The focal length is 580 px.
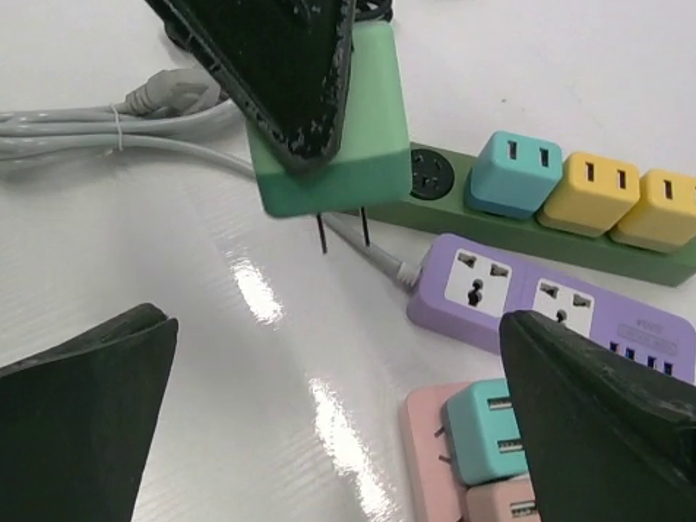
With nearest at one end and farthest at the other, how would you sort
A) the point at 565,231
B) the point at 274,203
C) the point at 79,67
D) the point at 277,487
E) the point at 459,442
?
the point at 274,203 < the point at 459,442 < the point at 277,487 < the point at 565,231 < the point at 79,67

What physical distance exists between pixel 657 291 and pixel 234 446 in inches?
10.84

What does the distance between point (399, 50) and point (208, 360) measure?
0.886ft

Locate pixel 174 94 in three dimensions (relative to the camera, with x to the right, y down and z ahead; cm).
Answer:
(-10.5, -10.1, 34.5)

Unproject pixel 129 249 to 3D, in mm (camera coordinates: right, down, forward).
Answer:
(-129, -7, 338)

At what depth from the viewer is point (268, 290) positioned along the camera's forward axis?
33.6 cm

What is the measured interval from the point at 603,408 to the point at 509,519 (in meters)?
0.159

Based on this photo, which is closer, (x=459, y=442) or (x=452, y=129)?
(x=459, y=442)

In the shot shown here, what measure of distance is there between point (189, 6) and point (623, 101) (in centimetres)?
41.2

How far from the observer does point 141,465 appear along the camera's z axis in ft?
0.425

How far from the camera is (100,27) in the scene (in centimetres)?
41.2

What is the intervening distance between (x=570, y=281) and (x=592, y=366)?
0.795ft

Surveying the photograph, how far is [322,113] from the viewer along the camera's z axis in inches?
5.25

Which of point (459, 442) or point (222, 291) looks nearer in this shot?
point (459, 442)

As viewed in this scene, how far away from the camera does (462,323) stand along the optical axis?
0.316m

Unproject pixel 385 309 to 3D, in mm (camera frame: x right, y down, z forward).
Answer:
(22, 28, 339)

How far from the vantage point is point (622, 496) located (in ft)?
0.283

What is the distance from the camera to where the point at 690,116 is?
438mm

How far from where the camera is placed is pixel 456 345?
334 mm

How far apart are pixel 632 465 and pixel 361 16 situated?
38.7 cm

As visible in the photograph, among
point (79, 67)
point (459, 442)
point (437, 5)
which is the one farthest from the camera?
point (437, 5)

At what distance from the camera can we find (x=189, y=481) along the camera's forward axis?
0.287 metres

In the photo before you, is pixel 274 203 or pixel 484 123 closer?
pixel 274 203
